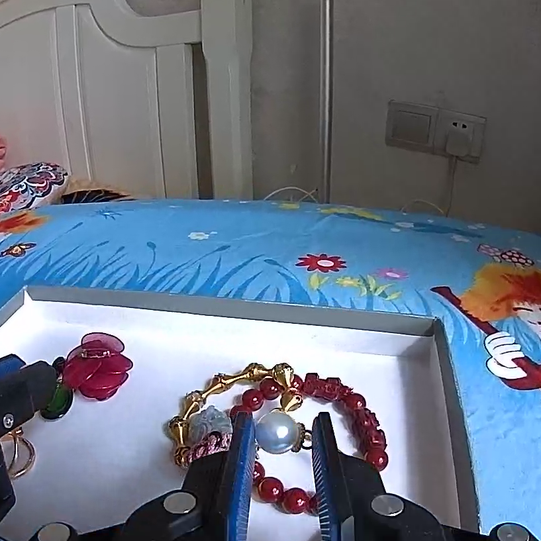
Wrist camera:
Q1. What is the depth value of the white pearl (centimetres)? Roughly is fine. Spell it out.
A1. twelve centimetres

